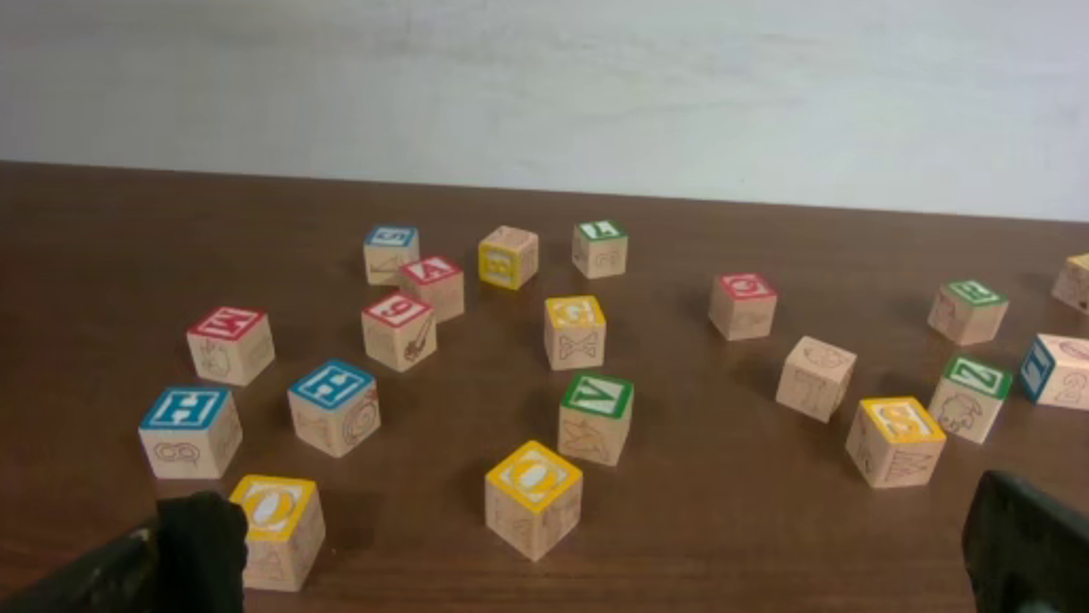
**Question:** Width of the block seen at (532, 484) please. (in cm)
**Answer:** 4.3

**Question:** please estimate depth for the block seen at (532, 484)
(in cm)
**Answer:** 28.7

